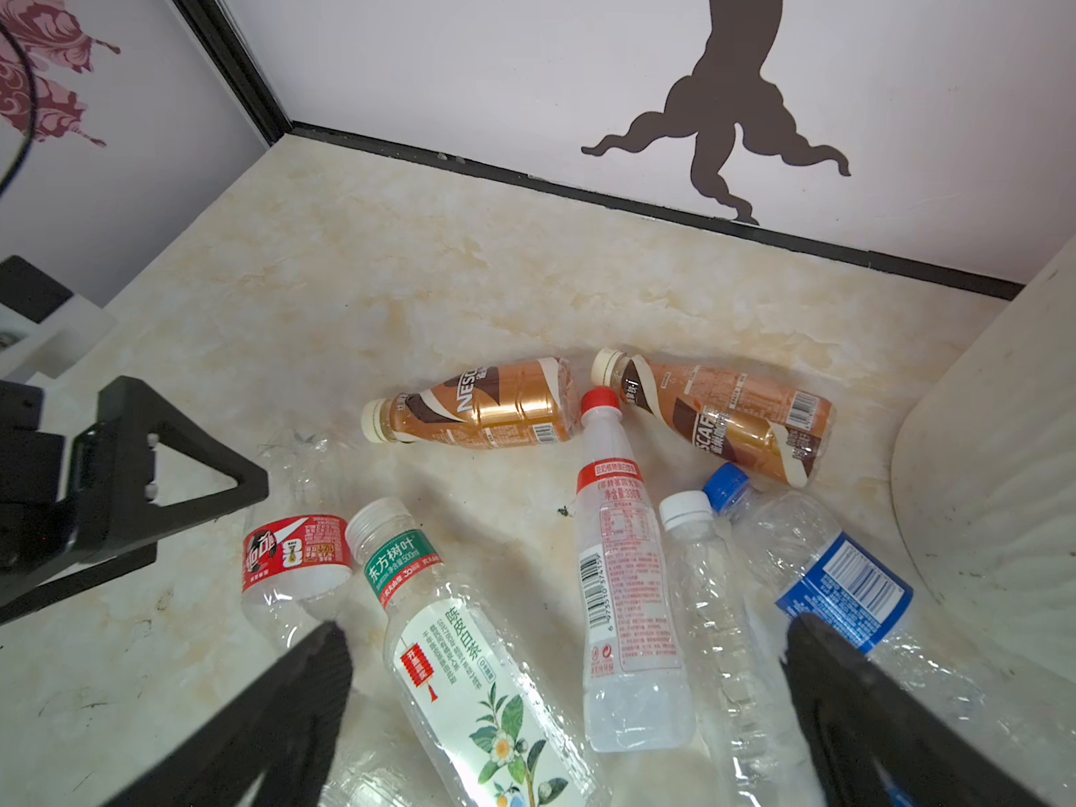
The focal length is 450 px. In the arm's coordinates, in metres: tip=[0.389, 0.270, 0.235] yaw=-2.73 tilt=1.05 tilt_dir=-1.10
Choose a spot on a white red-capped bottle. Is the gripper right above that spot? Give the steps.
White red-capped bottle: at (640, 715)
Spot straight below the gripper: (595, 674)
Error right in the image ≈ 0.021 m
Error up in the image ≈ -0.017 m
Image right, in the arm's axes = (cos(yaw), sin(yaw)) = (cos(-2.73), sin(-2.73)) = (-0.916, -0.400)
Image up, in the arm's axes = (-sin(yaw), cos(yaw)) = (0.400, -0.916)
Move = error right × image right + error up × image up = 0.021 × (-0.916, -0.400) + (-0.017) × (0.400, -0.916) = (-0.026, 0.007) m
New position = tip + move = (0.389, 0.270) + (-0.026, 0.007) = (0.363, 0.277) m
Distance to move = √((-0.026)² + 0.007²) = 0.027 m
Lined up (within 0.02 m)? 0.027 ≥ 0.02, so no
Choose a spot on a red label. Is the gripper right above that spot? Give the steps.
Red label: at (295, 542)
Spot straight below the gripper: (595, 674)
Error right in the image ≈ -0.181 m
Error up in the image ≈ 0.067 m
Image right, in the arm's axes = (cos(yaw), sin(yaw)) = (cos(-2.73), sin(-2.73)) = (-0.916, -0.400)
Image up, in the arm's axes = (-sin(yaw), cos(yaw)) = (0.400, -0.916)
Move = error right × image right + error up × image up = -0.181 × (-0.916, -0.400) + 0.067 × (0.400, -0.916) = (0.193, 0.011) m
New position = tip + move = (0.389, 0.270) + (0.193, 0.011) = (0.582, 0.281) m
Distance to move = √(0.193² + 0.011²) = 0.193 m
Lined up (within 0.02 m)? 0.193 ≥ 0.02, so no
